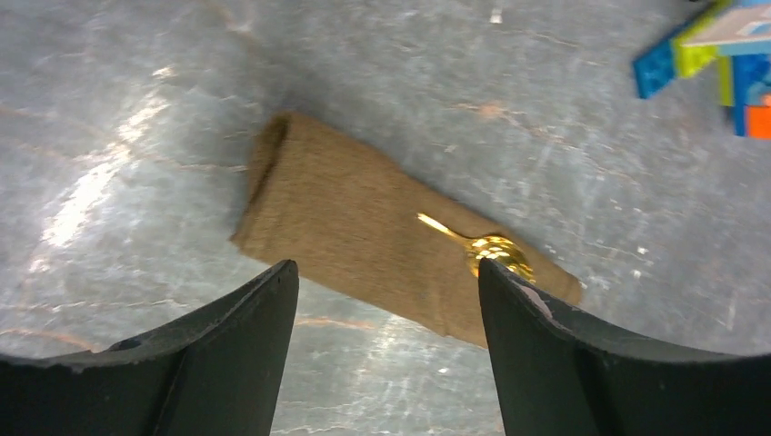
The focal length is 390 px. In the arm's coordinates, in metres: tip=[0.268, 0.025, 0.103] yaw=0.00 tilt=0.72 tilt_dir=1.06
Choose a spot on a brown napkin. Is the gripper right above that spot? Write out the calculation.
Brown napkin: at (335, 202)
Where the gripper would land: (336, 223)
Gap right in the image ≈ 0.000 m
Gap up in the image ≈ 0.012 m
Image right, in the arm's axes = (cos(yaw), sin(yaw)) = (cos(0.00), sin(0.00)) = (1.000, 0.000)
Image up, in the arm's axes = (-sin(yaw), cos(yaw)) = (0.000, 1.000)
Move = gap right · image right + gap up · image up = 0.000 · (1.000, 0.000) + 0.012 · (0.000, 1.000) = (0.000, 0.012) m
Goal = tip + move = (0.268, 0.025) + (0.000, 0.012) = (0.268, 0.037) m
Distance to move = √(0.000² + 0.012²) = 0.012 m
Lined up (within 0.02 m)? 0.012 < 0.02, so yes
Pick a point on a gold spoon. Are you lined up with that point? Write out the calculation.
Gold spoon: at (494, 247)
Where the gripper would land: (336, 223)
Gap right in the image ≈ 0.113 m
Gap up in the image ≈ -0.033 m
Image right, in the arm's axes = (cos(yaw), sin(yaw)) = (cos(0.00), sin(0.00)) = (1.000, 0.000)
Image up, in the arm's axes = (-sin(yaw), cos(yaw)) = (0.000, 1.000)
Move = gap right · image right + gap up · image up = 0.113 · (1.000, 0.000) + (-0.033) · (0.000, 1.000) = (0.113, -0.033) m
Goal = tip + move = (0.268, 0.025) + (0.113, -0.033) = (0.381, -0.008) m
Distance to move = √(0.113² + (-0.033)²) = 0.118 m
Lined up (within 0.02 m)? 0.118 ≥ 0.02, so no
